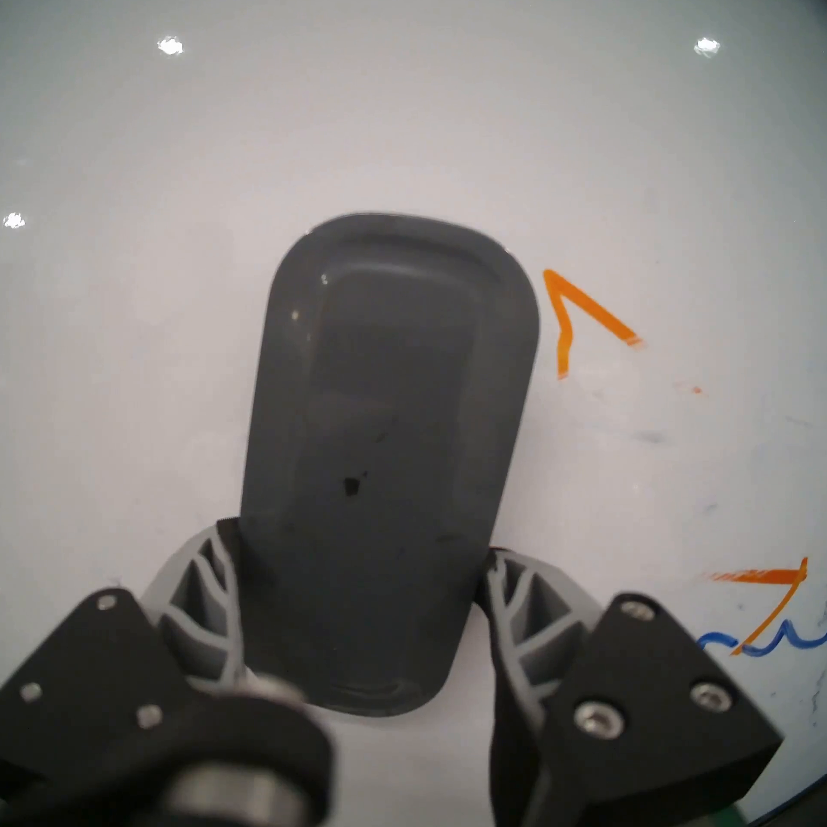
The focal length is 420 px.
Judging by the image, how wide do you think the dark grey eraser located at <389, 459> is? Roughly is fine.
6 centimeters
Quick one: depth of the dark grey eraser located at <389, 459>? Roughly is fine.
10 centimeters
